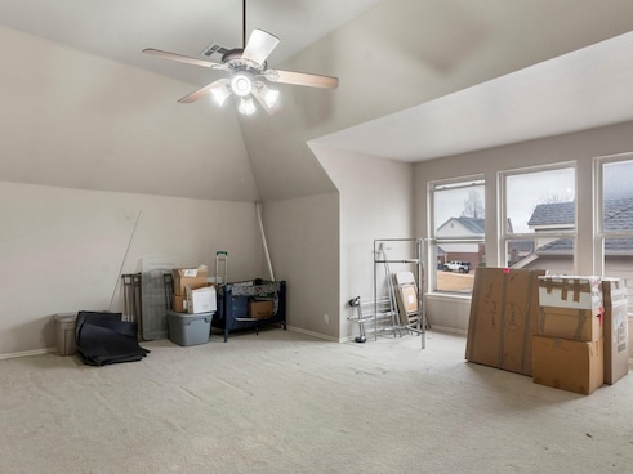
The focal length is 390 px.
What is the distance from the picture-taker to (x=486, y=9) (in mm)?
2651

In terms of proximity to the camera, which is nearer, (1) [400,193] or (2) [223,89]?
(2) [223,89]

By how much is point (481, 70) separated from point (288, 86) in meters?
2.12

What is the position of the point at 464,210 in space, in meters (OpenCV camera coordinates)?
(2.19, -0.39, 5.69)

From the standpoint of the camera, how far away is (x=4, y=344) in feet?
15.4

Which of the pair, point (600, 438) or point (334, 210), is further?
point (334, 210)

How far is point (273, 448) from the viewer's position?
249cm

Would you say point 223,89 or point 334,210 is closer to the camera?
point 223,89

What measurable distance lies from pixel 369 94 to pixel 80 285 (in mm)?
4371

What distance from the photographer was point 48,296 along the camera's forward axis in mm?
4983

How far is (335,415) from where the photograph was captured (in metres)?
2.96

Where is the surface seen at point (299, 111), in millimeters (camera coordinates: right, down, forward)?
(-191, -1456, 4572)

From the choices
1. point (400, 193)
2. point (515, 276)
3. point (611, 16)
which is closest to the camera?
point (611, 16)

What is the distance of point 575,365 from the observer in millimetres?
3306

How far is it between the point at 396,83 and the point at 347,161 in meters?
1.96

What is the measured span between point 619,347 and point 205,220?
5.55 m

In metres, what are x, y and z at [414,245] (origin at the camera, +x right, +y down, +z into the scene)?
(1.59, 0.14, 6.26)

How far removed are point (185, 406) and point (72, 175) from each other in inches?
137

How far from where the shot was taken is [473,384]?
11.7 ft

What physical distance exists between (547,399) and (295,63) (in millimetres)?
3886

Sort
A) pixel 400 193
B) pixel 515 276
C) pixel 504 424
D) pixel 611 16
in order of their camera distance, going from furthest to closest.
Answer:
1. pixel 400 193
2. pixel 515 276
3. pixel 504 424
4. pixel 611 16

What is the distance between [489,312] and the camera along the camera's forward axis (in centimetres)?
424

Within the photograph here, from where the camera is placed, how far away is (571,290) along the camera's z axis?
3429 mm
